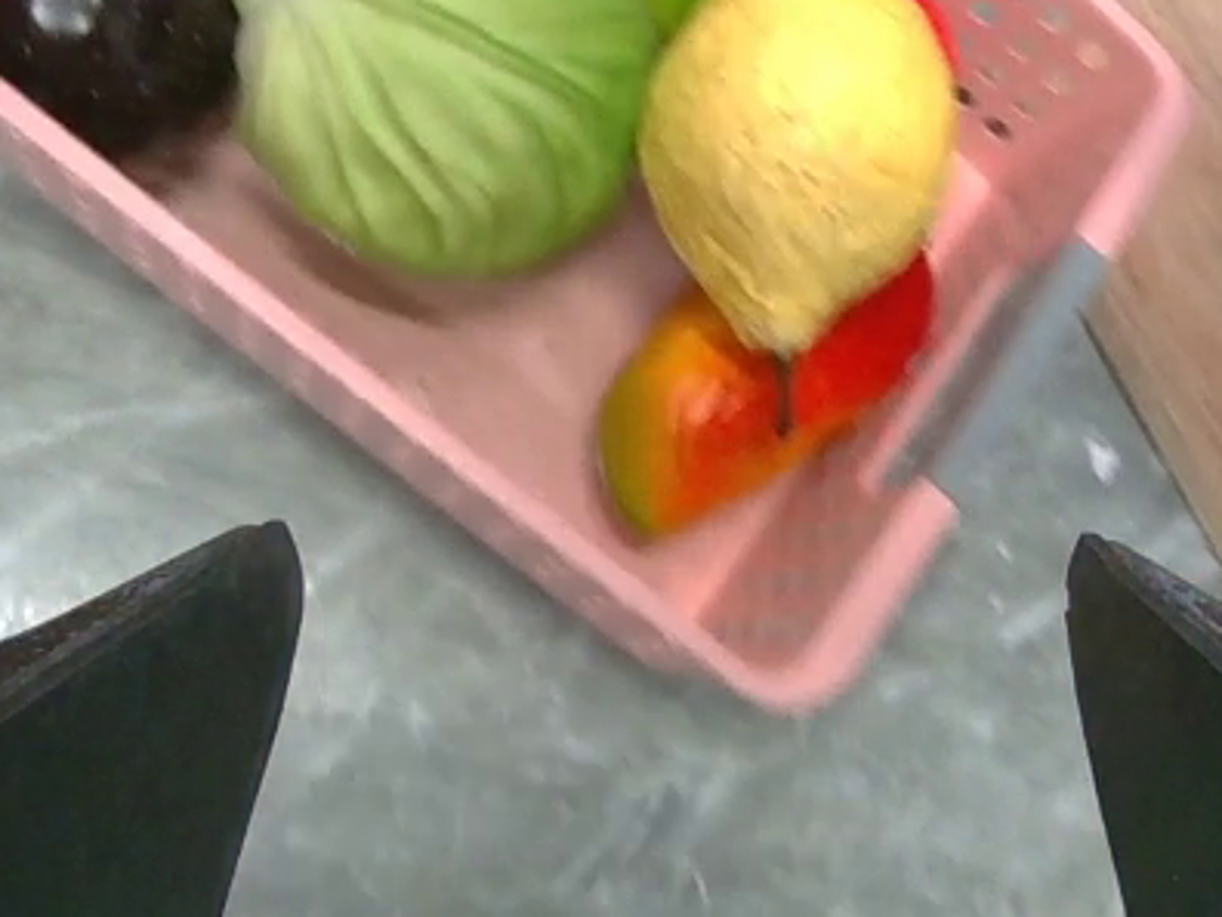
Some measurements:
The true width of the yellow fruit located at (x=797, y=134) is 7.5 cm.
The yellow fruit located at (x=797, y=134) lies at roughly 28.3 cm from the camera.
